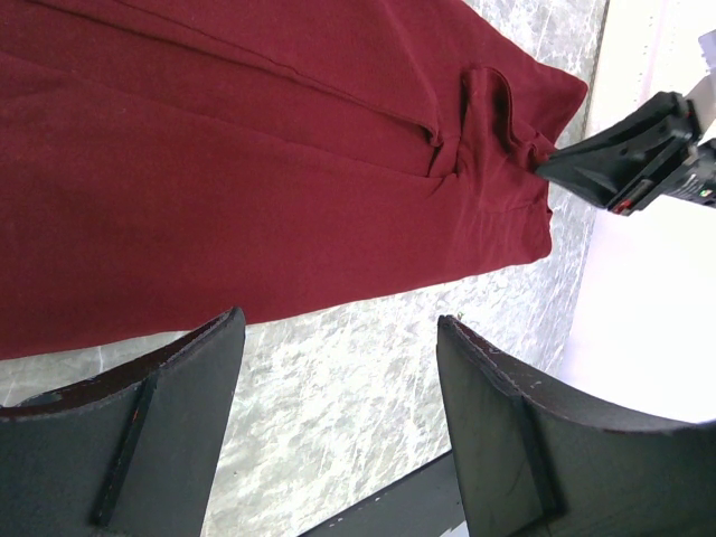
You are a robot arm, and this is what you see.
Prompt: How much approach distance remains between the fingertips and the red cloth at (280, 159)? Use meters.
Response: 0.13

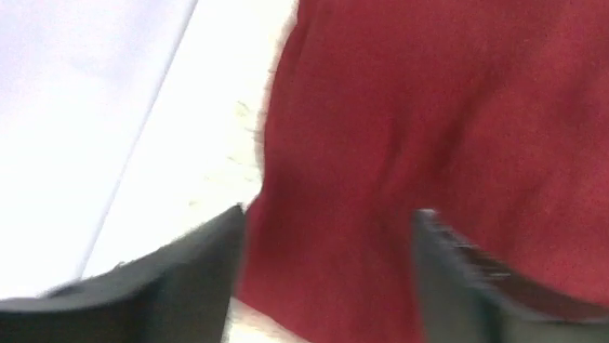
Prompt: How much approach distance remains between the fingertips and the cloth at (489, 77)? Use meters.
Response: 0.08

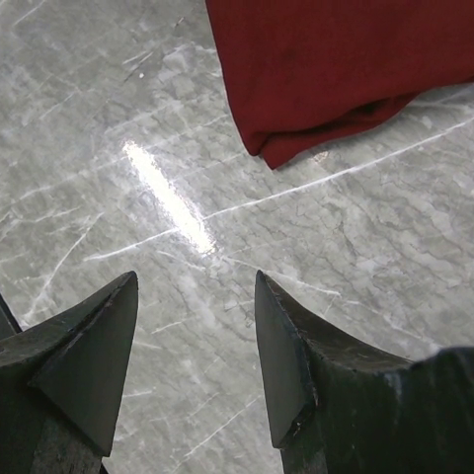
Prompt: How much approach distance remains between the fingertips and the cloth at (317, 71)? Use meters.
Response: 0.18

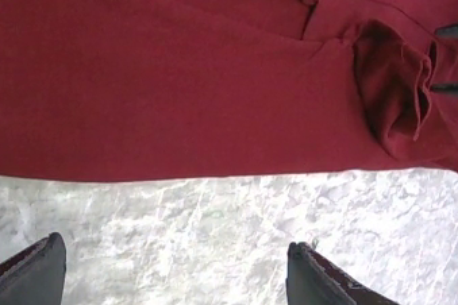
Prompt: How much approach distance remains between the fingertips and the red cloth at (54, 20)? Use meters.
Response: 0.15

